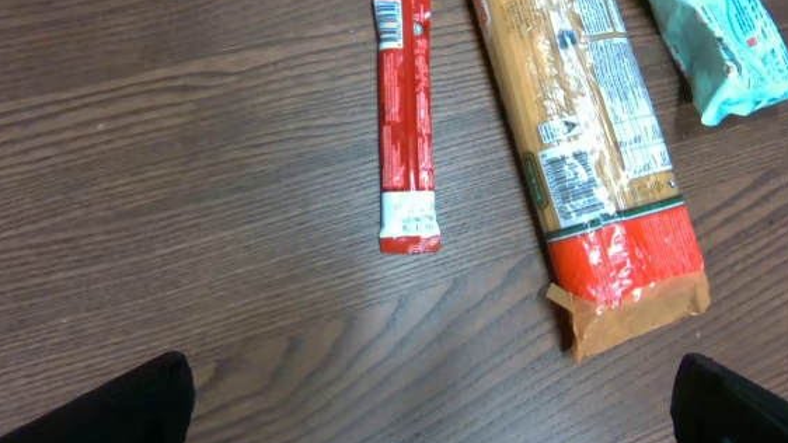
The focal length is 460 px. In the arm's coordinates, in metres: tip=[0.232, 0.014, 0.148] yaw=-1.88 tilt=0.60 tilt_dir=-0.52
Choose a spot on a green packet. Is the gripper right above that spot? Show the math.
Green packet: pixel (722, 38)
Going straight down, the gripper lands at: (382, 314)
Gap right in the picture ≈ 0.193 m
Gap up in the picture ≈ 0.161 m
Picture right, in the arm's axes = (cos(yaw), sin(yaw)) = (cos(-1.88), sin(-1.88)) = (-0.304, -0.953)
Picture up, in the arm's axes = (-sin(yaw), cos(yaw)) = (0.953, -0.304)
Move = gap right × picture right + gap up × picture up = 0.193 × (-0.304, -0.953) + 0.161 × (0.953, -0.304) = (0.095, -0.233) m
New position = tip + move = (0.232, 0.014) + (0.095, -0.233) = (0.327, -0.219) m
Distance to move = √(0.095² + (-0.233)²) = 0.252 m
Lined up (within 0.02 m)? 0.252 ≥ 0.02, so no
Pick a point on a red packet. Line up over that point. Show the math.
Red packet: pixel (411, 232)
Going straight down, the gripper lands at: (382, 314)
Gap right in the picture ≈ 0.014 m
Gap up in the picture ≈ 0.044 m
Picture right, in the arm's axes = (cos(yaw), sin(yaw)) = (cos(-1.88), sin(-1.88)) = (-0.304, -0.953)
Picture up, in the arm's axes = (-sin(yaw), cos(yaw)) = (0.953, -0.304)
Move = gap right × picture right + gap up × picture up = 0.014 × (-0.304, -0.953) + 0.044 × (0.953, -0.304) = (0.038, -0.027) m
New position = tip + move = (0.232, 0.014) + (0.038, -0.027) = (0.270, -0.013) m
Distance to move = √(0.038² + (-0.027)²) = 0.047 m
Lined up already (within 0.02 m)? 0.047 ≥ 0.02, so no
